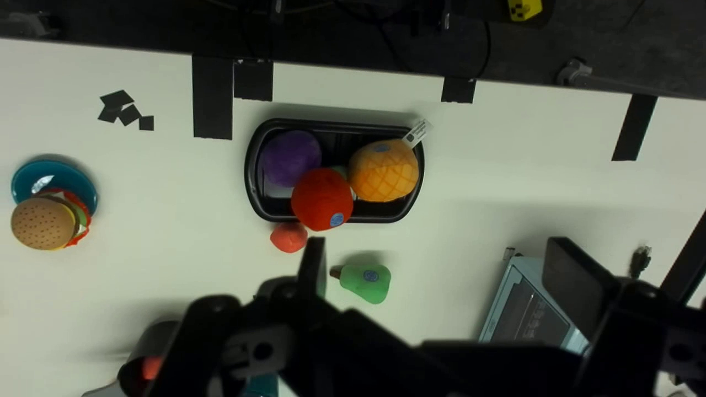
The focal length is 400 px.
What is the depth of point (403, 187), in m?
0.548
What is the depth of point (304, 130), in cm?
55.6
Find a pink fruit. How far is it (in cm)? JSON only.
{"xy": [289, 237], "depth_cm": 58.7}
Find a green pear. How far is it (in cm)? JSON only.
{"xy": [369, 282], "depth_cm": 64.1}
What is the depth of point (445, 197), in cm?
66.1
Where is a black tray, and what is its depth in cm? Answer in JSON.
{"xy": [397, 214], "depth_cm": 63.0}
